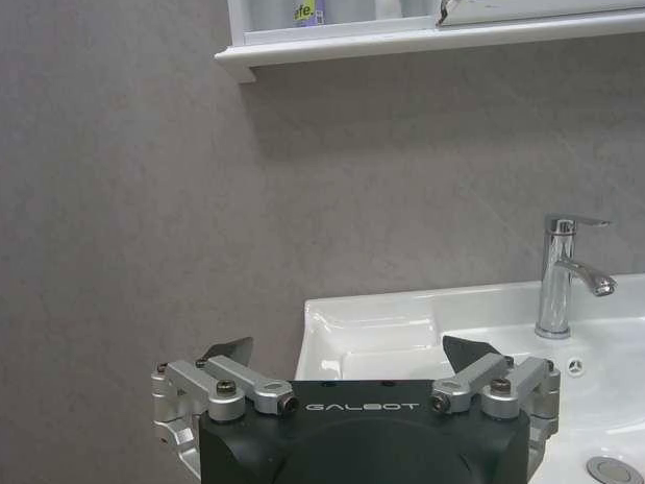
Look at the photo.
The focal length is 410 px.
What's the distance from my viewpoint to point (258,90)?
about 65.4 cm
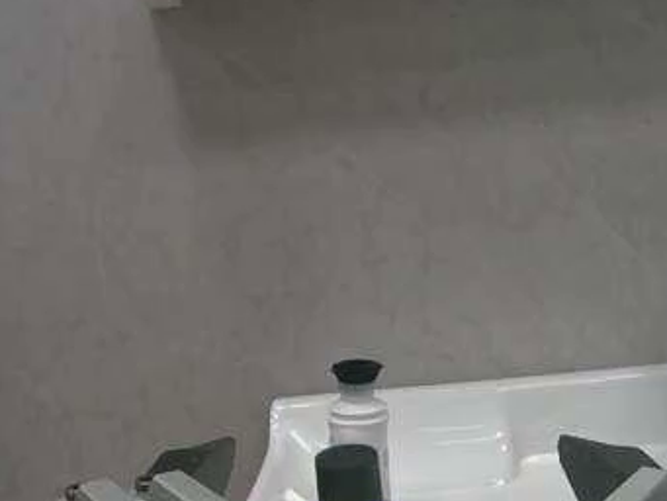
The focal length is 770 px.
What's the distance from my viewpoint to point (534,157)?
about 68.8 cm
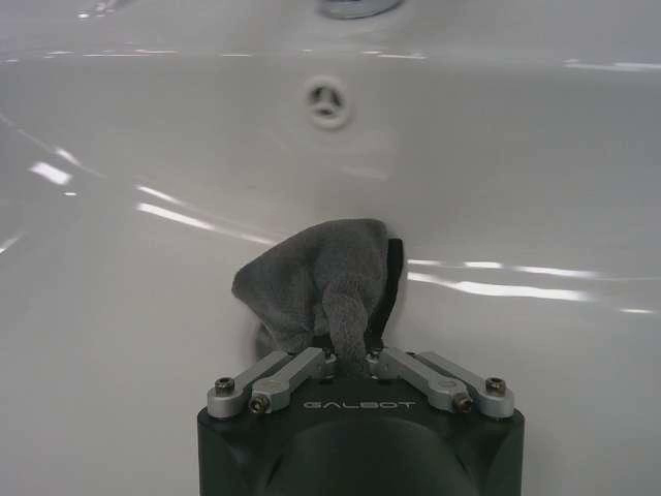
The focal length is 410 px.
What's the distance from my viewpoint to point (434,85)?
about 18.9 cm
